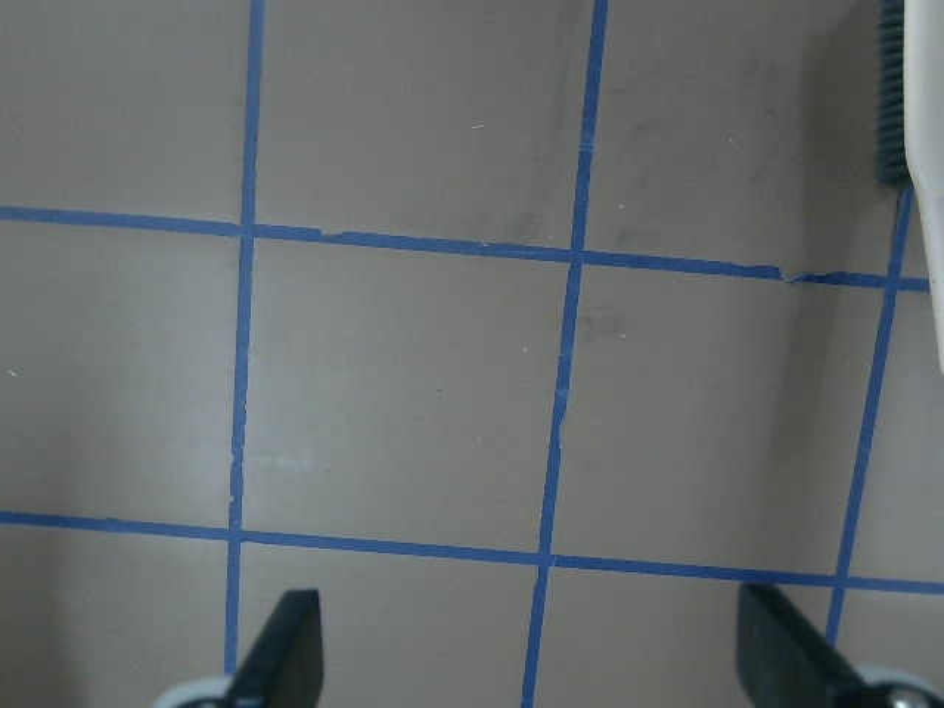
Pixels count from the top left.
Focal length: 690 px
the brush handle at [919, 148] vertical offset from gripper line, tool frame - 16.3 centimeters up
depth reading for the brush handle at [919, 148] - 44.5 centimeters
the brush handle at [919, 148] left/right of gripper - right
